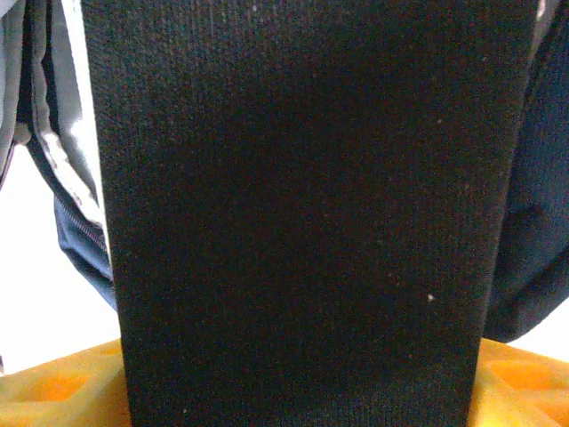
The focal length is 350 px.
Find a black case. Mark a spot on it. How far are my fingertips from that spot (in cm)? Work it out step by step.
Where the fingertips would meet: at (291, 345), depth ≈ 9.3 cm
Black case: at (302, 196), depth ≈ 5.3 cm
Forward = object depth − fingertip depth = 5.3 − 9.3 = -4.0 cm
Right of the fingertips ≈ 0.1 cm
Down from the fingertips ≈ -3.8 cm
Straight-line distance = √(forward² + right² + down²) = √((-4.0)² + 0.1² + (-3.8)²) = 5.5 cm
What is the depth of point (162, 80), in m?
0.050
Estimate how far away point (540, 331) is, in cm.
15.7
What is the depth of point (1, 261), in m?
0.495
